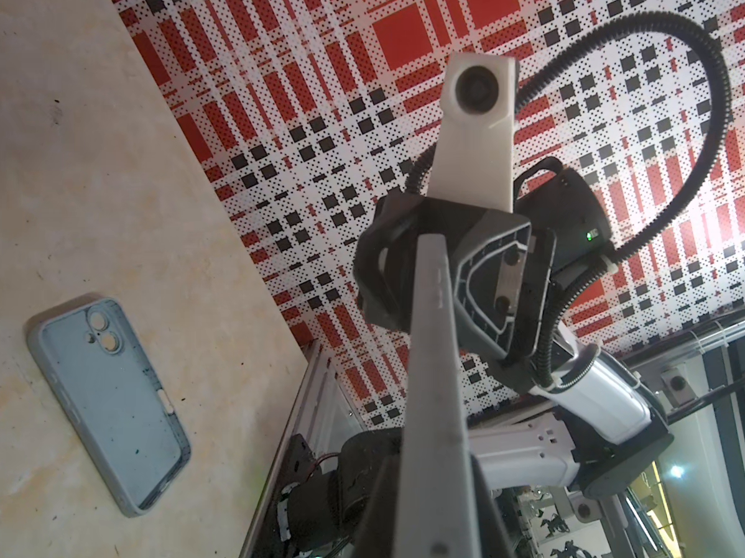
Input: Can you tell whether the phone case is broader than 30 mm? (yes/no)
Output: yes
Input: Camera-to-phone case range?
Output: Judging by eye, the phone case is 315 mm from the camera.
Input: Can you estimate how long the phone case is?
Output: At full length, the phone case measures close to 151 mm.
